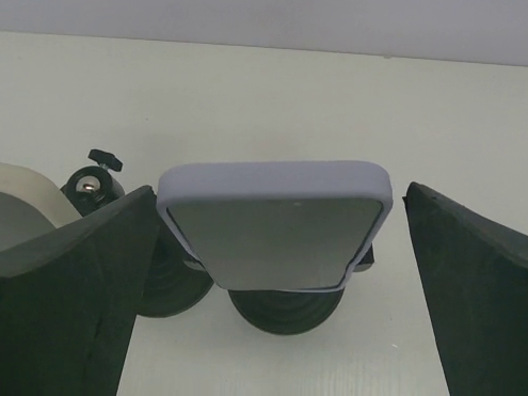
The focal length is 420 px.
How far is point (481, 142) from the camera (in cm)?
46.4
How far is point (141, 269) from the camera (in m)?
0.131
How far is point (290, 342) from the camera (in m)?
0.366
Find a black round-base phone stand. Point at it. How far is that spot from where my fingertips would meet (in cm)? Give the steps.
Where the fingertips would meet: at (283, 194), depth ≈ 14.9 cm
Black round-base phone stand: at (282, 313), depth ≈ 36.3 cm
Forward = object depth − fingertip depth = 36.3 − 14.9 = 21.4 cm
Right of the fingertips ≈ -0.3 cm
Down from the fingertips ≈ 12.9 cm
Straight-line distance = √(forward² + right² + down²) = √(21.4² + (-0.3)² + 12.9²) = 25.0 cm
